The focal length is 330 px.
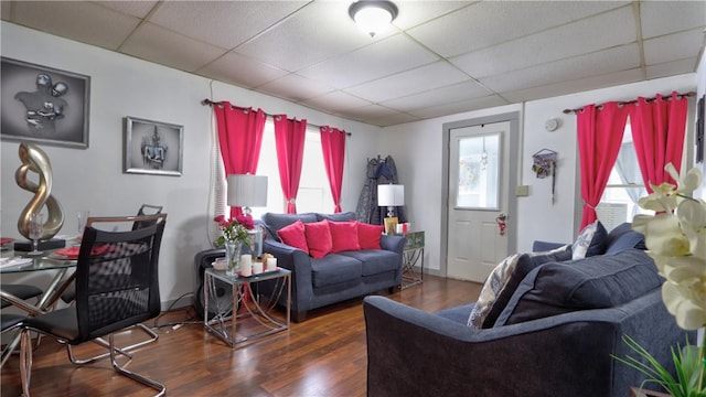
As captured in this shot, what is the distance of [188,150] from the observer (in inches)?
131

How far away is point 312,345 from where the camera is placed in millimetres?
2529

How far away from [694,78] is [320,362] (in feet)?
13.7

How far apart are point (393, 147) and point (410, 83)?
6.39ft

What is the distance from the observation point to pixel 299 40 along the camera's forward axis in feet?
8.43

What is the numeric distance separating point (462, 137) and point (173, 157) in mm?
3637

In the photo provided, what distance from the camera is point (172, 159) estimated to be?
3213 mm

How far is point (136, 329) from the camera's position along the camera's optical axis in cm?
274

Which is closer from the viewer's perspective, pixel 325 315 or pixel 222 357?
pixel 222 357

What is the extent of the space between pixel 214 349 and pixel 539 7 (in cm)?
325

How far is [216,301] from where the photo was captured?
9.31 feet

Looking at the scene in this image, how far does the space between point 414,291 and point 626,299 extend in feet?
9.99

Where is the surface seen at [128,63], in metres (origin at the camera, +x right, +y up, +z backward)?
(-2.01, 1.21, -2.93)

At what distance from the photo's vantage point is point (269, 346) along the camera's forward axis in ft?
8.16

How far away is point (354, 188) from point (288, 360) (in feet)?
10.3

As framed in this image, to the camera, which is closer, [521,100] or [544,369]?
[544,369]

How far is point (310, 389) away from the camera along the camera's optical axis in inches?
77.1

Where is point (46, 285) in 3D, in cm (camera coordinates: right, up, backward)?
(-243, -69, -260)

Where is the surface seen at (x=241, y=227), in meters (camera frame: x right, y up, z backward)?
(-0.94, -0.24, -2.74)

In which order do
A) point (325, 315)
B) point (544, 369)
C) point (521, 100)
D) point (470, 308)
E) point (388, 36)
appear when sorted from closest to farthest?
point (544, 369)
point (470, 308)
point (388, 36)
point (325, 315)
point (521, 100)

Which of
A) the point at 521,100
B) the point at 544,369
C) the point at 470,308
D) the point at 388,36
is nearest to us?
the point at 544,369

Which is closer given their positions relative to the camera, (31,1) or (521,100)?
(31,1)

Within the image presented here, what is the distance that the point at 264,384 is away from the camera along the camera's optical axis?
78.7 inches
